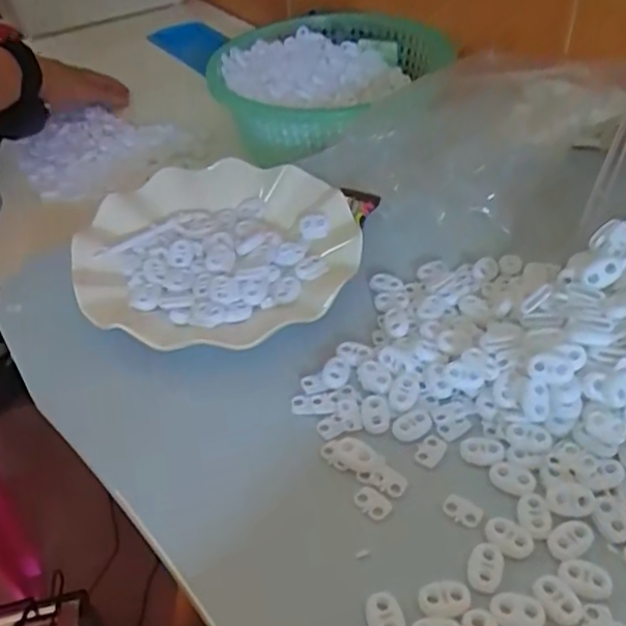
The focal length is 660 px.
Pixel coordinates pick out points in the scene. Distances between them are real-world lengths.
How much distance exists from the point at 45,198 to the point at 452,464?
0.536 metres

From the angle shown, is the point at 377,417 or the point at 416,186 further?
the point at 416,186

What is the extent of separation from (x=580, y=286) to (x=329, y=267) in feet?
0.494

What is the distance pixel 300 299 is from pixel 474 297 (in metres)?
0.110

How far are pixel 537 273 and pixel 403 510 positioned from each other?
0.179 metres

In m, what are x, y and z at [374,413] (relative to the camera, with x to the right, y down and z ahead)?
(0.033, 0.054, 0.355)

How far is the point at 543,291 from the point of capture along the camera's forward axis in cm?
37.2

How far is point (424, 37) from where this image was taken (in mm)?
675

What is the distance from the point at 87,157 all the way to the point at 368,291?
42.3cm

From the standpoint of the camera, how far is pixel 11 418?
1.224 metres

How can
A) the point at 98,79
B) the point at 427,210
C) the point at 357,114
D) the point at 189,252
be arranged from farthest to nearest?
the point at 98,79
the point at 357,114
the point at 427,210
the point at 189,252

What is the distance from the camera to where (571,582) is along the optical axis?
28.5 centimetres

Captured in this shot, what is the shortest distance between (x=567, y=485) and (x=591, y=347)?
0.073 meters

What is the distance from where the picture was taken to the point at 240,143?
0.667 m

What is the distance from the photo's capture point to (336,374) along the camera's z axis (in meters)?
0.373

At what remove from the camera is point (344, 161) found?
1.718ft

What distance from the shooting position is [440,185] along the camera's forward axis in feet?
1.609

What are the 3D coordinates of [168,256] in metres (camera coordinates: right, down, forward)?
(-0.094, -0.037, 0.433)

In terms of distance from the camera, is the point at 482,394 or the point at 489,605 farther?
the point at 482,394

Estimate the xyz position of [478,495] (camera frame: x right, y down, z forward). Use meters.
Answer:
(0.080, 0.089, 0.320)

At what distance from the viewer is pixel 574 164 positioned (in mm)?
461

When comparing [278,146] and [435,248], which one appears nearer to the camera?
[435,248]

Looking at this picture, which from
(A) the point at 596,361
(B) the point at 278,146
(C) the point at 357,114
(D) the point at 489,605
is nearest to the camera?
(D) the point at 489,605
